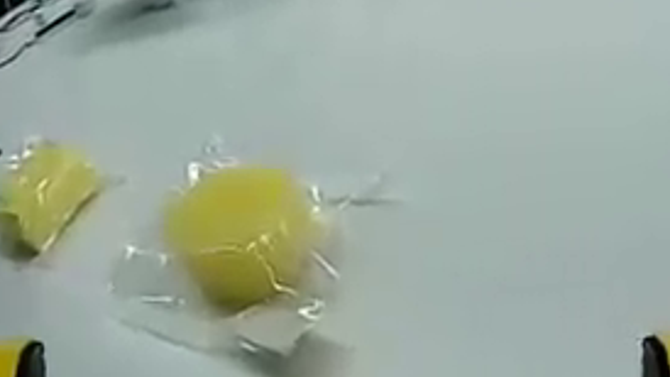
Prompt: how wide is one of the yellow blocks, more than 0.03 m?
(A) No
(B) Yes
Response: (B)

